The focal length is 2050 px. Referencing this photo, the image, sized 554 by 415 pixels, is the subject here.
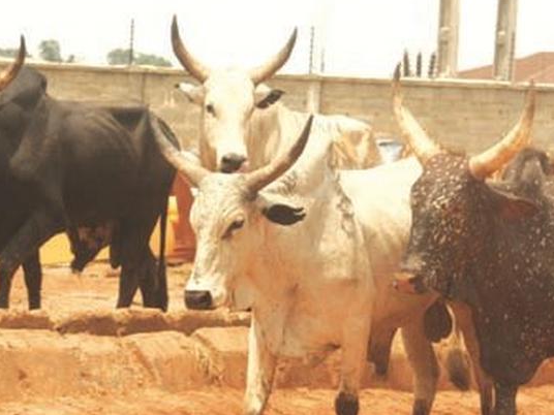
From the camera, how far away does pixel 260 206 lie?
32.1ft

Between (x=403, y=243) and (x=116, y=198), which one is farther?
(x=116, y=198)

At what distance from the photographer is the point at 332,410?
38.9 feet

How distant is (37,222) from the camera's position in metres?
13.7

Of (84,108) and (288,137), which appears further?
(84,108)

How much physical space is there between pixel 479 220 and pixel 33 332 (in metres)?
3.10

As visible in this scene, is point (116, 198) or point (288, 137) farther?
point (116, 198)

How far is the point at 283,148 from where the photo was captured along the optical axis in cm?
1164

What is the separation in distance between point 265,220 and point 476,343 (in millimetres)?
1327

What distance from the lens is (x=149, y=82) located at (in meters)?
30.6

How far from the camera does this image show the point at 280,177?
10143 millimetres

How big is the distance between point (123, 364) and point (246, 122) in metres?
1.55

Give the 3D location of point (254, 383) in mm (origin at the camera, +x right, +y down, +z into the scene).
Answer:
(-108, 858, 9973)

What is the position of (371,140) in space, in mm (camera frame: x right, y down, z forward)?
(591, -417, 12787)

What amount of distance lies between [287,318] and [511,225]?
4.10 ft

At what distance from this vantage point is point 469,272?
9.51 meters

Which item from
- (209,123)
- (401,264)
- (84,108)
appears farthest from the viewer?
(84,108)

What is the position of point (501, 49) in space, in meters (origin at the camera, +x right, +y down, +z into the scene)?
(4.08, -2.88, 37.11)

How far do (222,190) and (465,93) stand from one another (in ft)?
72.5

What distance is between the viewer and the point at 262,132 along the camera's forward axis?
11771 millimetres

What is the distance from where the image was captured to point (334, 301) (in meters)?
10.1

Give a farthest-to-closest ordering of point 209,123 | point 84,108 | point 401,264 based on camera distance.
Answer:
point 84,108 → point 209,123 → point 401,264

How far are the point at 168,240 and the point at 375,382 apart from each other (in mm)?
8895
